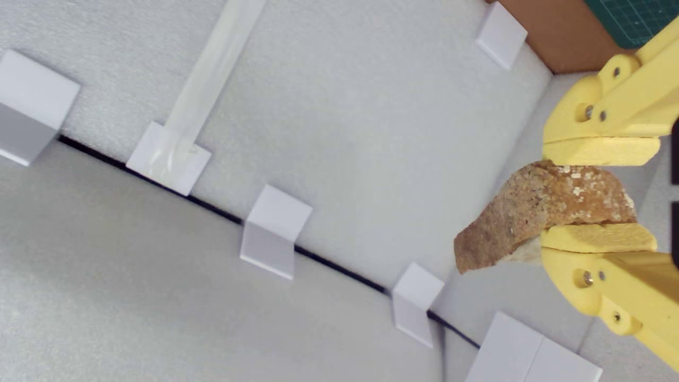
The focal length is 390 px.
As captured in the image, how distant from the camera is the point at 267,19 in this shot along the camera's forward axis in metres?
0.440

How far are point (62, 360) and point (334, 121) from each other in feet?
1.182

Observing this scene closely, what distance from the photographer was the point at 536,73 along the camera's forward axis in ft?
1.946

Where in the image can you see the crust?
(541, 209)

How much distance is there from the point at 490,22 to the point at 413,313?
0.415 m

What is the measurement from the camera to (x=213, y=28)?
424mm

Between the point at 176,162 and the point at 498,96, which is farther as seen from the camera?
the point at 498,96

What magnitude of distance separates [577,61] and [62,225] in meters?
0.661

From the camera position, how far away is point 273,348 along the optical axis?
1.300 ft

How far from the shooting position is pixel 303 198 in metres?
0.500

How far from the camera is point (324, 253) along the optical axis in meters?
0.526

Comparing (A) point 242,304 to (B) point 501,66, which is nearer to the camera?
(A) point 242,304

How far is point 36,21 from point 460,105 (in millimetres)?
504

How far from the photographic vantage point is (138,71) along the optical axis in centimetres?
41.4

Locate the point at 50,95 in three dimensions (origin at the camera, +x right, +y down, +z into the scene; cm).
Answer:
(-27.8, -10.3, 39.3)

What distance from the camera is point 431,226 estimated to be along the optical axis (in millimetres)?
581

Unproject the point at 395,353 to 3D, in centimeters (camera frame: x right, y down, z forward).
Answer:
(8.4, 19.2, 49.2)
